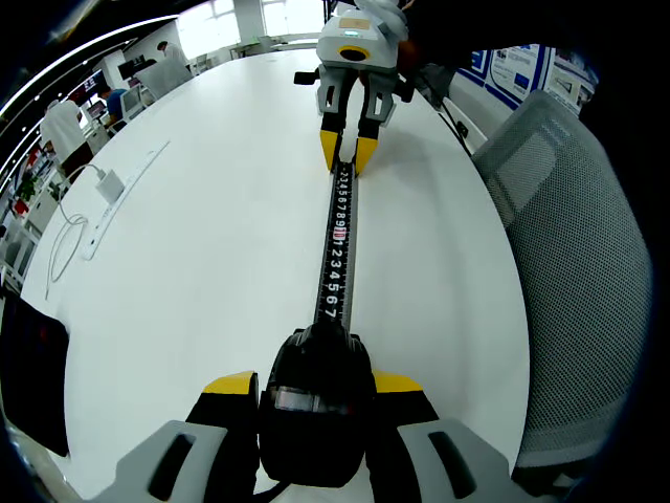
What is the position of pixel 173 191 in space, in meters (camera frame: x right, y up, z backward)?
(-0.208, 0.104, -0.252)

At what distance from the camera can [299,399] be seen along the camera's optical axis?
0.07m

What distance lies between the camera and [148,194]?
0.845 feet

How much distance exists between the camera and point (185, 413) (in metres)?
0.13

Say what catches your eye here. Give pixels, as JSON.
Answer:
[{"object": "grey mesh chair", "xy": [586, 272]}]

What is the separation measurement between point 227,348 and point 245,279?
0.201 feet

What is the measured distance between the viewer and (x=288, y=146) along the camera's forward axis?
0.28m

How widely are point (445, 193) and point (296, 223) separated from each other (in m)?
0.18

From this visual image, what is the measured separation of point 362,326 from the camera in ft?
0.54

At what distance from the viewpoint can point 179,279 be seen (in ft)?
0.61

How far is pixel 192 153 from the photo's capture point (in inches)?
11.70

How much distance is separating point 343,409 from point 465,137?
0.70 meters

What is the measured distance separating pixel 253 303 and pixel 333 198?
12.5 centimetres

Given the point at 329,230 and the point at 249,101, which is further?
the point at 249,101

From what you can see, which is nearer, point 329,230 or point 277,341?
point 277,341

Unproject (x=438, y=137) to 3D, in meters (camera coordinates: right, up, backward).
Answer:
(0.204, 0.220, -0.299)

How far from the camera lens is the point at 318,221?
211 mm

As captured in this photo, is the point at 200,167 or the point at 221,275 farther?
the point at 200,167
